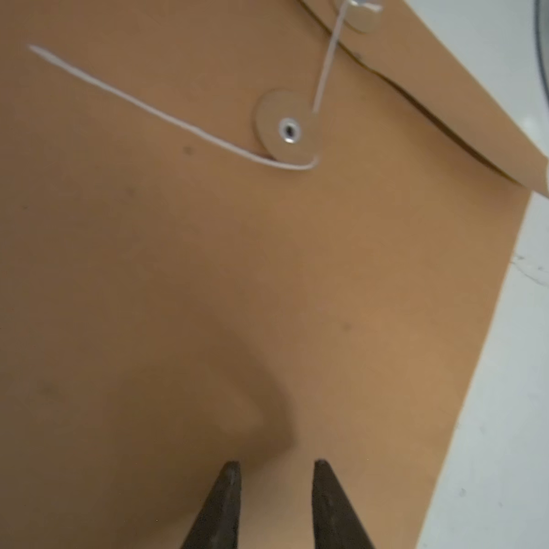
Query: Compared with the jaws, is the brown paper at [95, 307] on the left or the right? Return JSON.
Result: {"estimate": "left"}
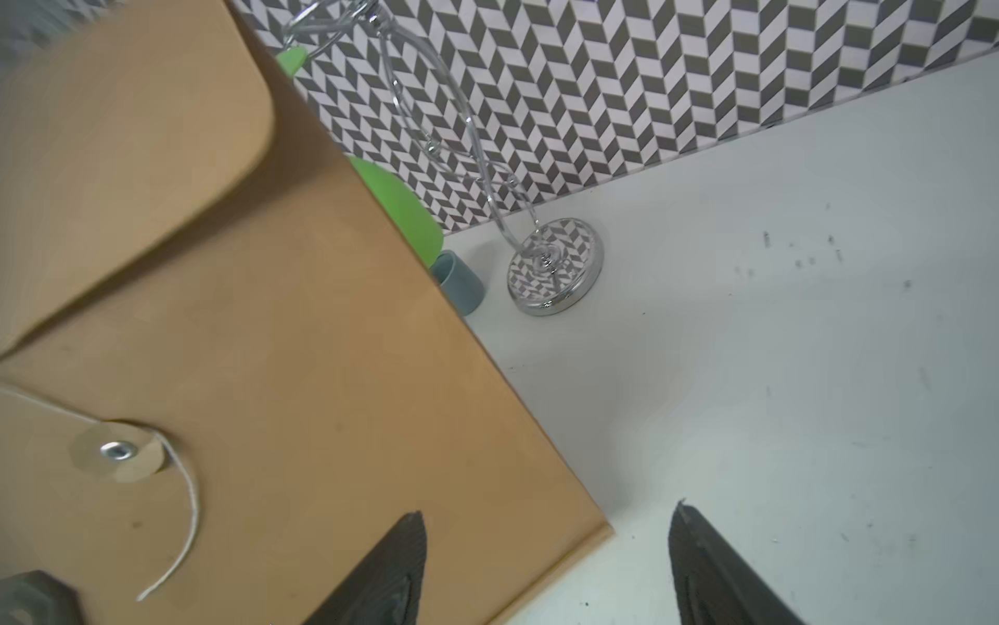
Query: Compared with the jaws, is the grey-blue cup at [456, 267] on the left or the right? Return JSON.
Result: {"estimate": "left"}
